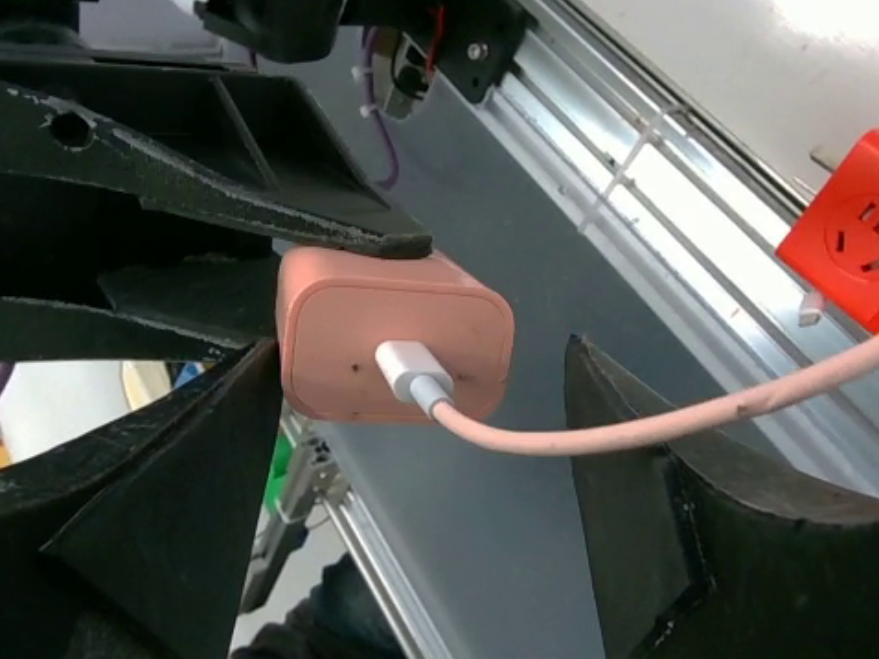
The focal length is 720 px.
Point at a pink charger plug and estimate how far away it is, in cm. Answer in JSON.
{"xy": [344, 302], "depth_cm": 12.8}
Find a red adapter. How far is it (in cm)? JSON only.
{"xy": [863, 245], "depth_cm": 25.5}
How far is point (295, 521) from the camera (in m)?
0.817
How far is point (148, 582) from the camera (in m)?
0.083
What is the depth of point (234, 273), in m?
0.179
